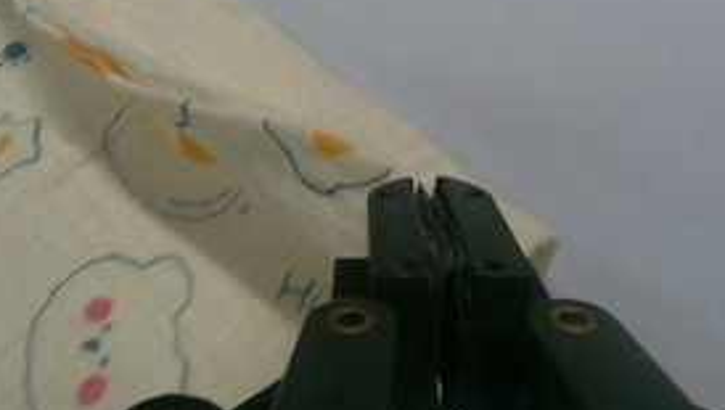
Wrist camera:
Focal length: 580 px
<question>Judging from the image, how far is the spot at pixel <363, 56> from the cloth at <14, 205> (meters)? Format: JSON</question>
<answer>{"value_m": 0.13}</answer>
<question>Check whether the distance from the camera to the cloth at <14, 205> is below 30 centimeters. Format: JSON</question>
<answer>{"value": true}</answer>
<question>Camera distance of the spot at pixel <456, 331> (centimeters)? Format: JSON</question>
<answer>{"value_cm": 8}</answer>
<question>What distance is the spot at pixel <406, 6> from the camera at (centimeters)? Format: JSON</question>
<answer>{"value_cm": 23}</answer>
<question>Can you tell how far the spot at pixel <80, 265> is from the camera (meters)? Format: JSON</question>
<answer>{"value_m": 0.18}</answer>
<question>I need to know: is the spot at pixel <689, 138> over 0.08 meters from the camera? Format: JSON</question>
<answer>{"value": true}</answer>
